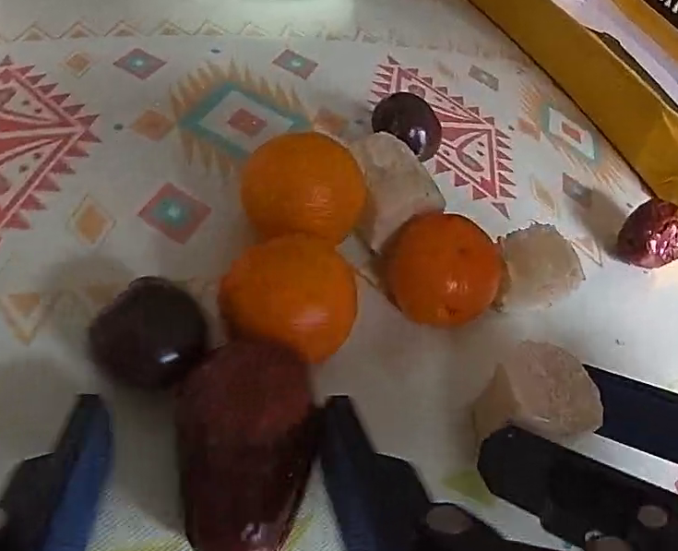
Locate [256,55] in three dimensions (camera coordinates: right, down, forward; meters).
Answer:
(-0.034, -0.100, 0.243)

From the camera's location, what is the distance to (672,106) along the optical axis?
0.354 metres

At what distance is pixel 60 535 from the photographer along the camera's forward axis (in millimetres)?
74

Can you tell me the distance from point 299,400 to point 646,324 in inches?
6.53

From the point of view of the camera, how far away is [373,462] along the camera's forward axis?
0.096 meters

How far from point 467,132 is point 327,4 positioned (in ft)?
0.400

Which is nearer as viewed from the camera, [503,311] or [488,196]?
[503,311]

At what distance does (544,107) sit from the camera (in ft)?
0.983

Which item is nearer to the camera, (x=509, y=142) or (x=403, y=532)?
(x=403, y=532)

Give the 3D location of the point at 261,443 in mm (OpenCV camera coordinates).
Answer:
(-14, 32, 104)

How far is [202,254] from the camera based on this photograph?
162 millimetres

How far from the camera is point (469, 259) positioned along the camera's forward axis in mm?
154

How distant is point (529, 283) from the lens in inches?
6.61

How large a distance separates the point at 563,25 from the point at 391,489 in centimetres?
31.4

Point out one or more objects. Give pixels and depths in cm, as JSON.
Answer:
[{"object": "dark plum", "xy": [148, 330], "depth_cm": 11.6}, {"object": "long date", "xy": [245, 453], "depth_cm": 10.2}]

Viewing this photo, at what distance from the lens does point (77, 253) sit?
14.8 centimetres

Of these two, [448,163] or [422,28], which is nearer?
[448,163]

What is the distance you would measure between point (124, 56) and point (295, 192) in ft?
0.409
